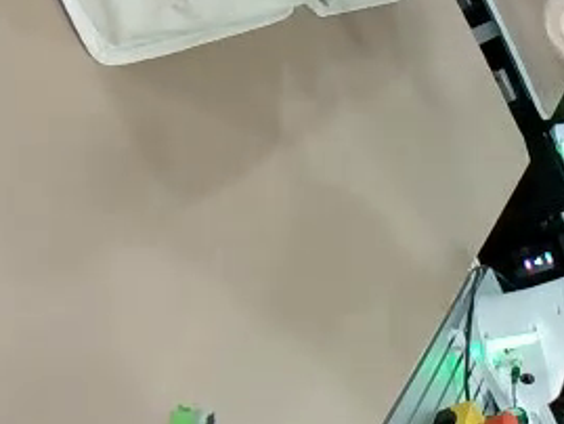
Can you tell how far the spot at (265, 177) is from the camera in cm? Tell me briefly.
It's about 54.9 centimetres away.
Depth comparison between the spot at (1, 311) and the spot at (493, 99): which is farther? Tell me briefly.
The spot at (493, 99) is further.
Distance to the spot at (468, 137) exceeds distance to the spot at (386, 341) by how much in cm? Tell me briefly.
By about 36.4 centimetres.
How far are the spot at (493, 99) and the spot at (468, 137) from each other in cm? Tell me briefly.
Approximately 22.8 centimetres.
Give the depth of the spot at (206, 116) relative to the camera. Answer in cm. Tell me briefly.
Estimated at 51.8 centimetres.
What's the straight distance from the spot at (206, 116) over to the spot at (1, 311) in cm? Tell me briefly.
approx 23.0 centimetres
